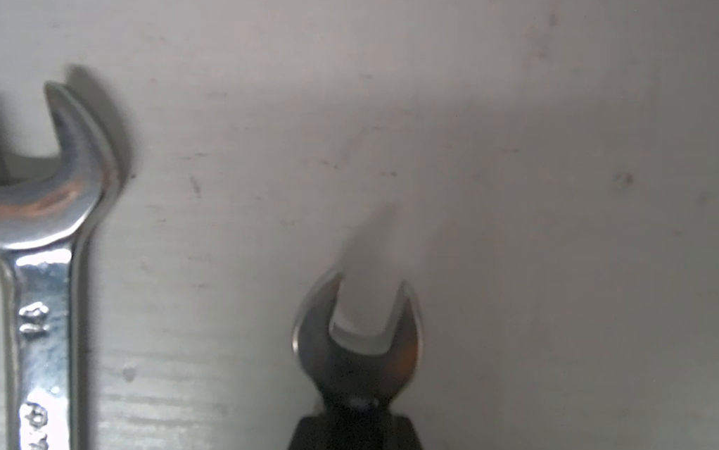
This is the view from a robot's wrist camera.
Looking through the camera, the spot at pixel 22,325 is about 8.8 centimeters away.
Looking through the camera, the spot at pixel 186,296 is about 9.2 centimeters away.
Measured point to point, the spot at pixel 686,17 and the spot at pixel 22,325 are 13.5 centimeters apart.
